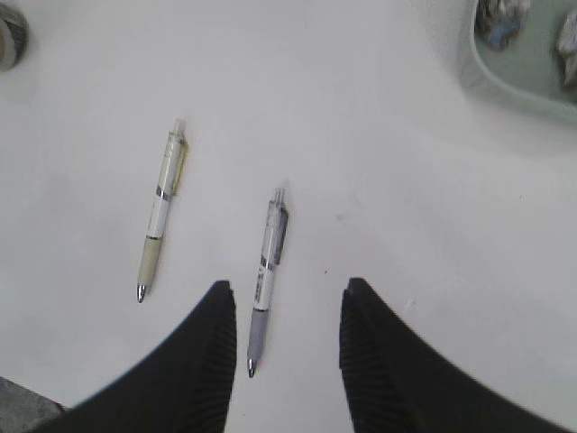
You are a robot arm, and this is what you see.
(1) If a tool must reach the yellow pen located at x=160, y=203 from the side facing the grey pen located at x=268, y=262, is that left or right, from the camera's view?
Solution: right
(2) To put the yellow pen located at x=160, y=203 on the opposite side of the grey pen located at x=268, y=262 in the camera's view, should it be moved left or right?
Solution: right
